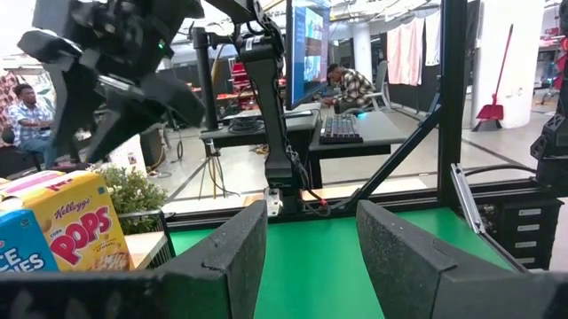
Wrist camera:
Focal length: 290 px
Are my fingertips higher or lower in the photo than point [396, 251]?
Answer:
higher
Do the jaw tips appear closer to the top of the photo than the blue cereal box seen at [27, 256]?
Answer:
yes
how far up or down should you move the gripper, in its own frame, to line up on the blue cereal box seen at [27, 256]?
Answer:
8.8 centimeters down
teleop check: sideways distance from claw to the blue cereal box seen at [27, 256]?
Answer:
21.0 centimeters to the left
